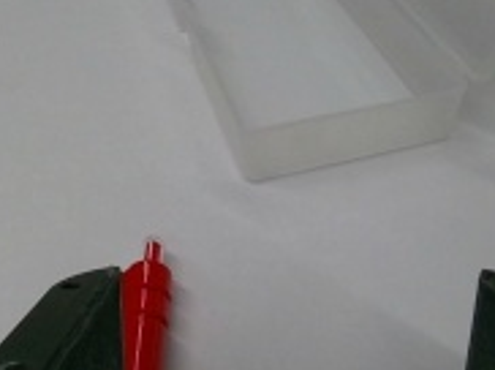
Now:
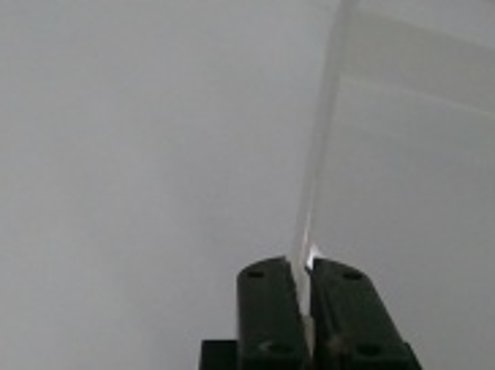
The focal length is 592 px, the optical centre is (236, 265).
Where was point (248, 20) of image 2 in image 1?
out of view
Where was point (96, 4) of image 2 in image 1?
out of view
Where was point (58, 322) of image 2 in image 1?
[3, 44]
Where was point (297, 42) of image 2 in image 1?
out of view
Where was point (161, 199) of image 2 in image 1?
out of view
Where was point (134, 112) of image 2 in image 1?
out of view
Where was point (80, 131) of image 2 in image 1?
out of view
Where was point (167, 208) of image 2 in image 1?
out of view
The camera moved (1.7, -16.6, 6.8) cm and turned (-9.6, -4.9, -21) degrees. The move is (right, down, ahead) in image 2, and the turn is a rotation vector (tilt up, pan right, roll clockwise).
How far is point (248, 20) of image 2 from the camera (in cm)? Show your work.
Match in image 1: out of view, so can't triangulate
Estimated depth ~ 21.5 cm
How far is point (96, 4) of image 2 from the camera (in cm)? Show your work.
Match in image 1: out of view, so can't triangulate
Estimated depth ~ 21.3 cm
